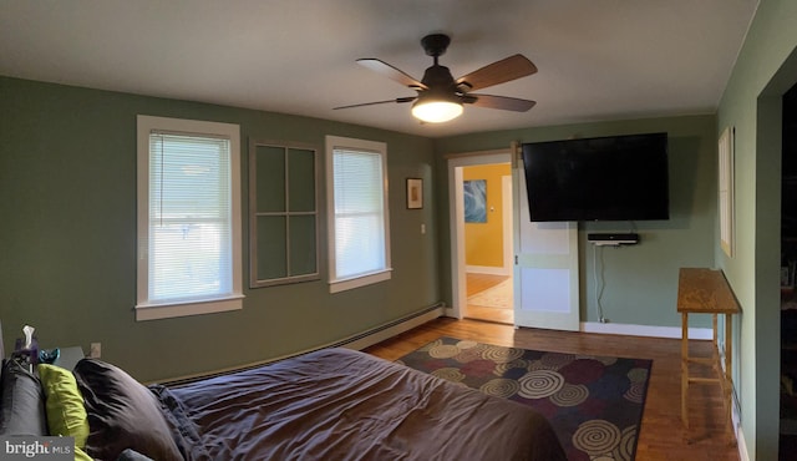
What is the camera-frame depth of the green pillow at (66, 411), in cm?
140.4
